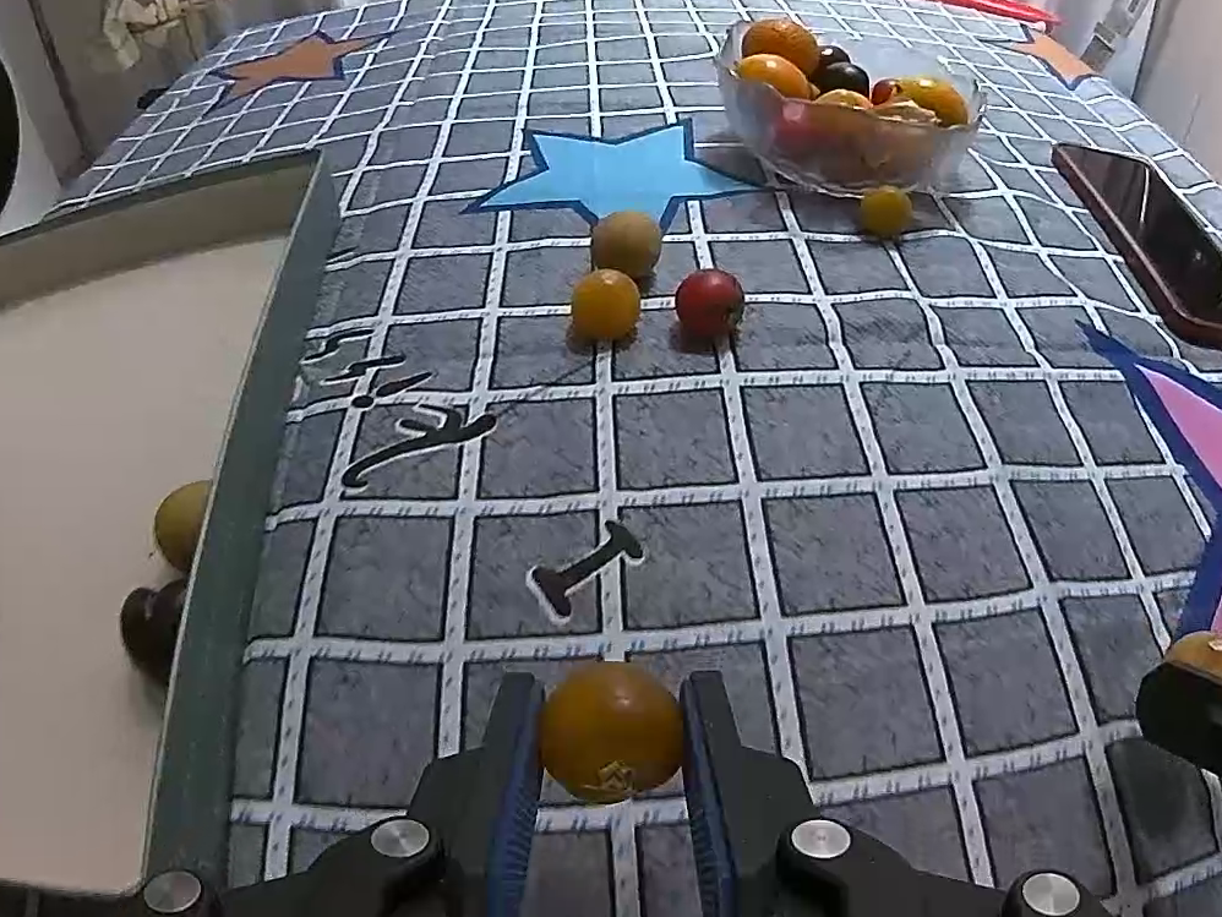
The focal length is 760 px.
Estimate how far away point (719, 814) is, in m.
0.086
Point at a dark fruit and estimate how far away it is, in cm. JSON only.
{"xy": [839, 75], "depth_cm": 30.3}
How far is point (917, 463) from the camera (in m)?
0.210
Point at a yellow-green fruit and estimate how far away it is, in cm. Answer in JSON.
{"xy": [179, 517], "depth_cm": 17.5}
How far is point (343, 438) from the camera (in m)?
0.219
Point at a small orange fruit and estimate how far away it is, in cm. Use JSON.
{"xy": [607, 726], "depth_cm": 10.7}
